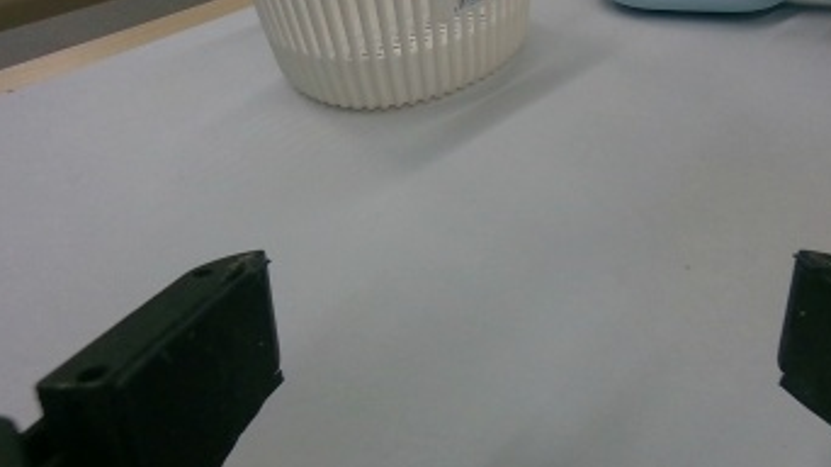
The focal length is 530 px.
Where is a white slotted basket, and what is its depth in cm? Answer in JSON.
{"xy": [372, 52], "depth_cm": 25.1}
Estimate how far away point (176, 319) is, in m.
0.068
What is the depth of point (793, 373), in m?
0.086
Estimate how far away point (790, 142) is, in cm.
24.8
